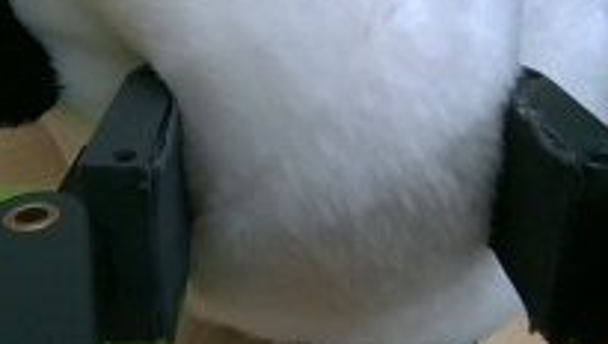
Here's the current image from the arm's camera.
Input: What's the z-distance of the spot at pixel (286,90) from the camera? Roughly is fine. Don't use digits.
Output: eight centimetres
Input: What depth does the camera see the spot at pixel (298,280) at? Roughly is fine. Don't use digits.
Output: nine centimetres
Input: What's the z-distance of the spot at pixel (226,283) from the camera? Roughly is fine. Don't use digits.
Output: nine centimetres
Input: Give the 3D distance separating the spot at pixel (562,170) and the spot at pixel (215,57). Roughly is fine. Don't use digits.
Output: four centimetres
Input: Depth of the spot at pixel (562,170) from the viewer? Roughly is fine. Don't use digits.
Output: seven centimetres
